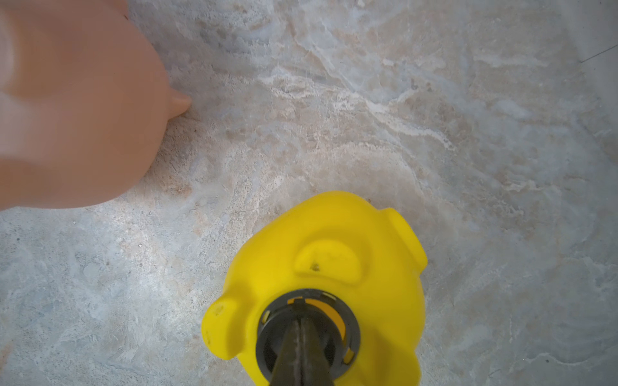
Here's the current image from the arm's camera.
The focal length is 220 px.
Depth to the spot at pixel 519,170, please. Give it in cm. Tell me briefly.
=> The range from the camera to the spot at pixel 519,170 is 22.0cm.
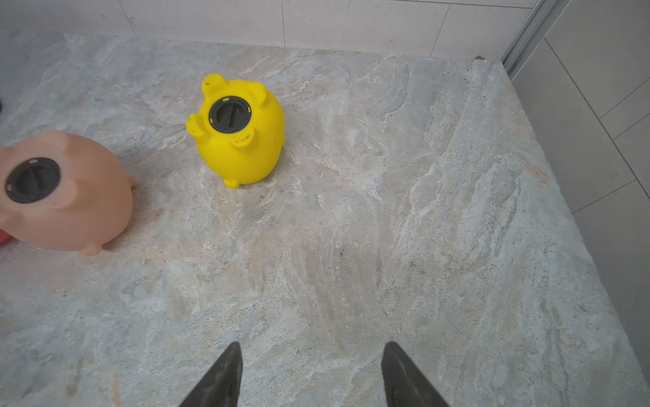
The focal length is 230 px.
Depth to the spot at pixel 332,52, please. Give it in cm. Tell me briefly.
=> The range from the camera to the spot at pixel 332,52 is 49.4cm.
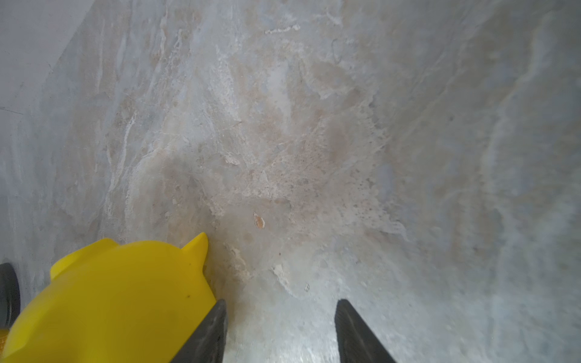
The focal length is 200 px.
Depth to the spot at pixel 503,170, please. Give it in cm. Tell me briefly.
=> The range from the camera to the spot at pixel 503,170 is 9.7cm.
